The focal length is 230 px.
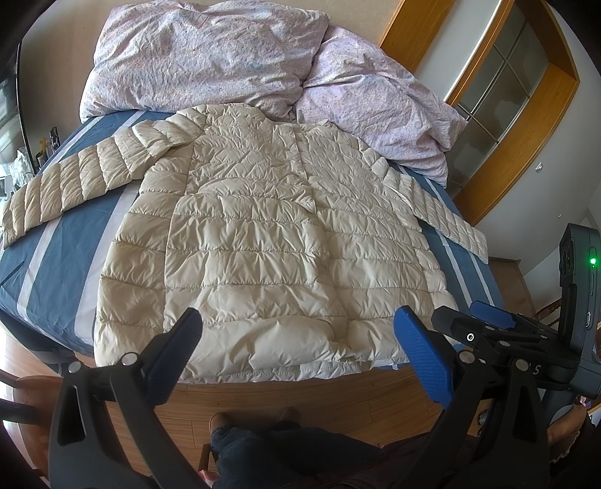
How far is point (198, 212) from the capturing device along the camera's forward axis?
267 mm

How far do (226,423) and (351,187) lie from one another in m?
0.850

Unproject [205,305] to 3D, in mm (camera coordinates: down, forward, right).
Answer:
(57, 205, -89)

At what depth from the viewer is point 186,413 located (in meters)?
0.634

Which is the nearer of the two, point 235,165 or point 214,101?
point 235,165

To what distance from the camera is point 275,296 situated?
22.9 centimetres

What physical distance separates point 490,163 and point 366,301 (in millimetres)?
1837

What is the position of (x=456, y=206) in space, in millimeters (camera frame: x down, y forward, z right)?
(-346, 1686, 1392)

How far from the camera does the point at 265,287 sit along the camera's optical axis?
0.783 feet

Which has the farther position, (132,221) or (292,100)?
(292,100)

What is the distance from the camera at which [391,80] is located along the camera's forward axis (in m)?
0.503

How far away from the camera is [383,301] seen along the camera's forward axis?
275 millimetres

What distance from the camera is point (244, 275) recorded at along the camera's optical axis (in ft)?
0.784

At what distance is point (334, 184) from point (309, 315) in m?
0.260

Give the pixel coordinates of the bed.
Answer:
[52, 271]

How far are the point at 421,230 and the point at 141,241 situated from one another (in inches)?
19.08

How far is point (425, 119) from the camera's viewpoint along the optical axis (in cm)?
54.3

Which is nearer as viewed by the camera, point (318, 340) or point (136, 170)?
point (318, 340)
